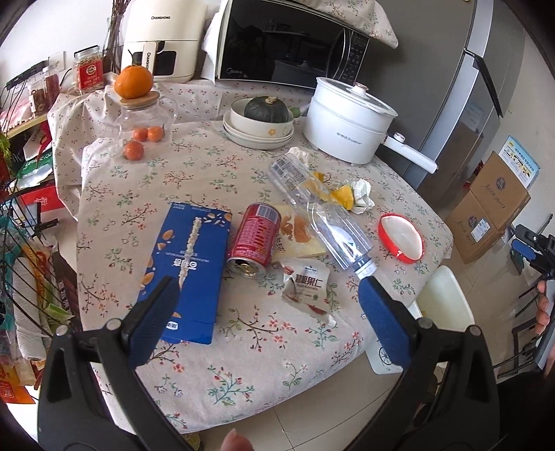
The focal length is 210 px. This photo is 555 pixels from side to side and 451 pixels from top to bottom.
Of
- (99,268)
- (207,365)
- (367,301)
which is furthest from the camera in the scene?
(99,268)

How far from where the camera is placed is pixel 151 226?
27.8cm

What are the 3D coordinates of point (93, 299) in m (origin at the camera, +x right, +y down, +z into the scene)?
(-0.217, 0.100, 0.183)

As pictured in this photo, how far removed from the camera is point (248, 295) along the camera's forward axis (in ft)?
0.808

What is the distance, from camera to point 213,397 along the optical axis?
0.154 m

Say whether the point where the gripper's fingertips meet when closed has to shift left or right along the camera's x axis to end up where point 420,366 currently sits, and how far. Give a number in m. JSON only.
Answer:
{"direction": "right", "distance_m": 0.048}

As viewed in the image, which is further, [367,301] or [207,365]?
[207,365]

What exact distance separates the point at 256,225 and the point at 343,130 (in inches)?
13.61

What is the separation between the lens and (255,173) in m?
0.413

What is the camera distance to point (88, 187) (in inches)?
11.51

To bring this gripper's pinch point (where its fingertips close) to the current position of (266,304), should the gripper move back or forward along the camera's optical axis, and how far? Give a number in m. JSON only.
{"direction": "forward", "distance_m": 0.113}

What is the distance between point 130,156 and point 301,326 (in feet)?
1.395

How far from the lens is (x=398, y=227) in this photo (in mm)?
375

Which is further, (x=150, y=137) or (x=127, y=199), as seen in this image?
(x=150, y=137)

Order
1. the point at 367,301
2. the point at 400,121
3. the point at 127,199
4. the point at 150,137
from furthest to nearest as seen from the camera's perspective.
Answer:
the point at 400,121 → the point at 150,137 → the point at 127,199 → the point at 367,301

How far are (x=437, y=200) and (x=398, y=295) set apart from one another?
3.016ft

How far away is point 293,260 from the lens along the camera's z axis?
0.273 meters

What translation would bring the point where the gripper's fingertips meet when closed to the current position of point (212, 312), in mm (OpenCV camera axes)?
(-57, 62, 68)

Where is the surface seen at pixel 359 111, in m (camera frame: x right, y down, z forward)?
(0.203, -0.237, 0.403)

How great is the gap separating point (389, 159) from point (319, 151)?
0.374m

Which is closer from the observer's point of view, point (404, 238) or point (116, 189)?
point (116, 189)

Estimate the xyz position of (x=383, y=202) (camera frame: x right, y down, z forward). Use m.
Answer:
(0.267, -0.036, 0.442)

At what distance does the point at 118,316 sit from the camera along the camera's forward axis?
0.599 feet

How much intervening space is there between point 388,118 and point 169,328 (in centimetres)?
57.3

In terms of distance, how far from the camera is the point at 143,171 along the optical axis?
347mm

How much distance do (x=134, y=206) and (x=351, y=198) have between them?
1.212 ft

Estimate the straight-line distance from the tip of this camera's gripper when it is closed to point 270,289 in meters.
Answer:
0.139
